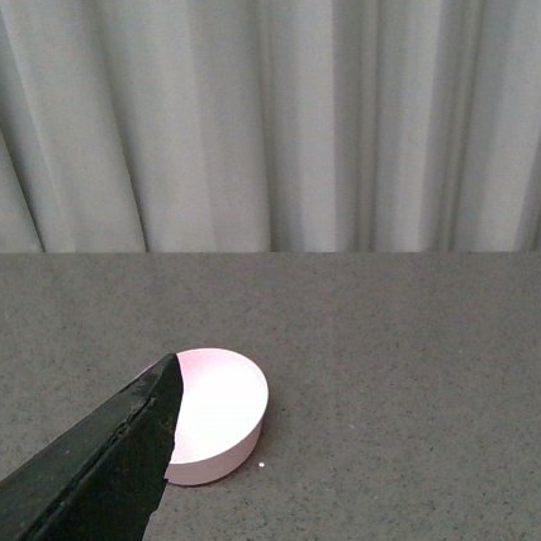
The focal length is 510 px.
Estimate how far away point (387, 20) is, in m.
0.608
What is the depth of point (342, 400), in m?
0.471
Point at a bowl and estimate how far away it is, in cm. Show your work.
Location: (226, 392)
Endpoints: (212, 480), (225, 350)
Size in the image = √((225 - 212)² + (480 - 350)²) = 131 px
Actual size ≈ 11.6 cm
Depth = focal length × actual size / size in the image = 510 × 11.6 / 131 = 45.2 cm
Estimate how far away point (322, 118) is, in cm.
63.1
